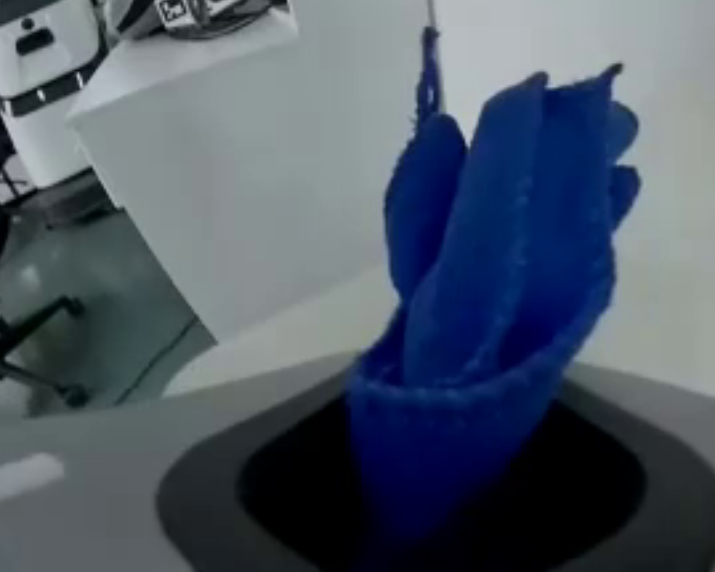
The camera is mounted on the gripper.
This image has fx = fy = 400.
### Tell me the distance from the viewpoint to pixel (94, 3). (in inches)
Approximately 59.4 inches.

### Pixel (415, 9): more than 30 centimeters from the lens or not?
yes

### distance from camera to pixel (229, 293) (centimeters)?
About 79.2 centimeters.

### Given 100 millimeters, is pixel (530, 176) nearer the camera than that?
yes

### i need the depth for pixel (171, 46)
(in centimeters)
Around 68.6 centimeters.

